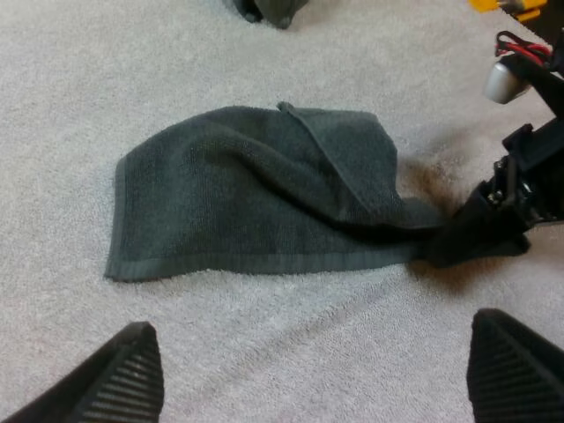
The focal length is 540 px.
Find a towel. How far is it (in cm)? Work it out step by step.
Position in the image: (243, 189)
Edges: (115, 195), (394, 183)
Size in pixels = √((394 − 115)² + (195 − 183)²) = 279 px
Actual size ≈ 22.9 cm
Depth = focal length × actual size ÷ size in pixels = 540 × 22.9 ÷ 279 = 44.3 cm
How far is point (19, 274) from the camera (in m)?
0.386
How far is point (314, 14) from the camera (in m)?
0.622
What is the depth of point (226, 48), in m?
0.564
